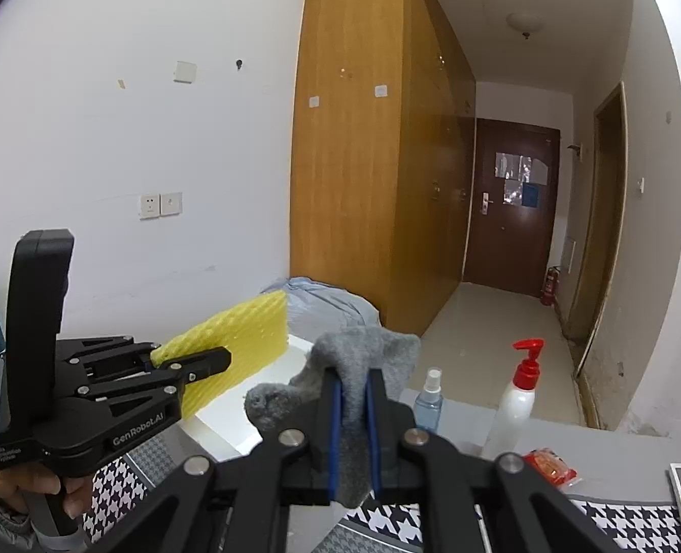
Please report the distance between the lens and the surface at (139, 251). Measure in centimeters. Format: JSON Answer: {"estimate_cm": 93.9}
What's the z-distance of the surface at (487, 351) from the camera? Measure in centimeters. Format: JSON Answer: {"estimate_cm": 204.8}
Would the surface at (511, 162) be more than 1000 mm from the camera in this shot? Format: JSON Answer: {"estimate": true}
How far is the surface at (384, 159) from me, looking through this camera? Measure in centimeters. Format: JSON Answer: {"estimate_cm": 130.0}
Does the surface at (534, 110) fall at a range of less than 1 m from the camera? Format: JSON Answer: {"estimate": false}
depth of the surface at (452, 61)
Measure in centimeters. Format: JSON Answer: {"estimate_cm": 191.1}
